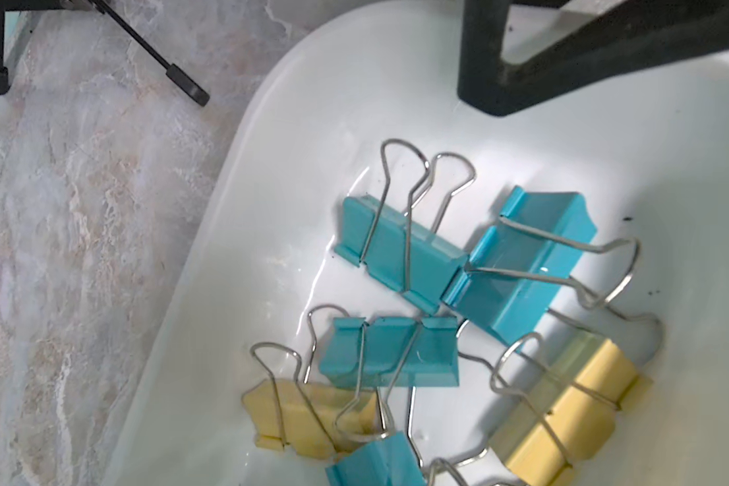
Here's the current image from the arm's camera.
[request] Give the true size of the teal clip near column 409, row 347 along its longest axis. [metres] Return JSON.
[reply] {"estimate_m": 0.053}
[request] what depth is the teal clip near column 409, row 347 at
[metres] Return JSON.
[reply] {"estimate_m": 0.171}
